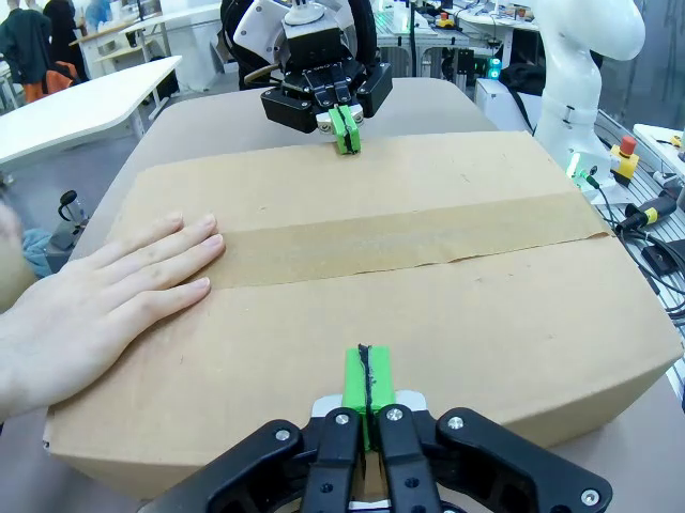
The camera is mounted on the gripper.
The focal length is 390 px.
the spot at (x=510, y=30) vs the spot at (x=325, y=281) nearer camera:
the spot at (x=325, y=281)
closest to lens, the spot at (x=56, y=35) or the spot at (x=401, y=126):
the spot at (x=401, y=126)
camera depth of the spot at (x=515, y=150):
29.9 centimetres
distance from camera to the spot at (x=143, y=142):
58.8 centimetres
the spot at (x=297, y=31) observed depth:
30.8 centimetres
